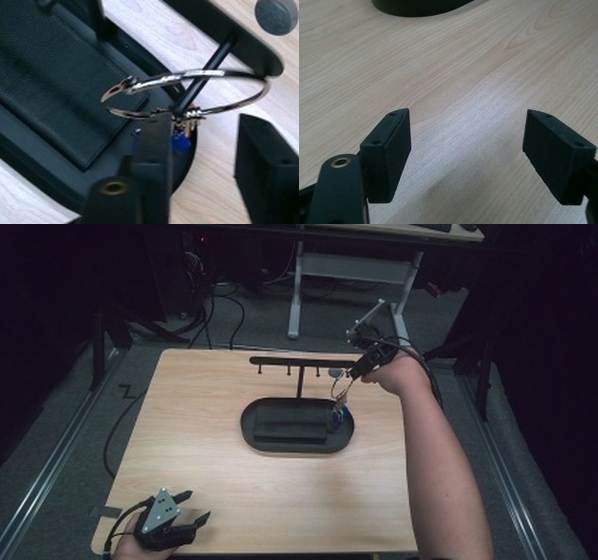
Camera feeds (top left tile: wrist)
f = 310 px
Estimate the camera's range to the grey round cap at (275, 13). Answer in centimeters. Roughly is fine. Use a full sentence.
The grey round cap at (275, 13) has a depth from the camera of 33 centimeters.
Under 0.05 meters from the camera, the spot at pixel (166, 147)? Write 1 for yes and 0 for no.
0
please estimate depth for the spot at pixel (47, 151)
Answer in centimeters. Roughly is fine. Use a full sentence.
Looking through the camera, the spot at pixel (47, 151) is about 30 centimeters away.
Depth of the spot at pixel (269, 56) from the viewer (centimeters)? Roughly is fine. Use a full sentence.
From the lens, the spot at pixel (269, 56) is about 13 centimeters away.
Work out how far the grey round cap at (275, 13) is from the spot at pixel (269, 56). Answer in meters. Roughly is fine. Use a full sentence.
The vector from the grey round cap at (275, 13) to the spot at pixel (269, 56) has a length of 0.23 meters.
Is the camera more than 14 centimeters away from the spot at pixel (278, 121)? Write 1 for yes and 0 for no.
1
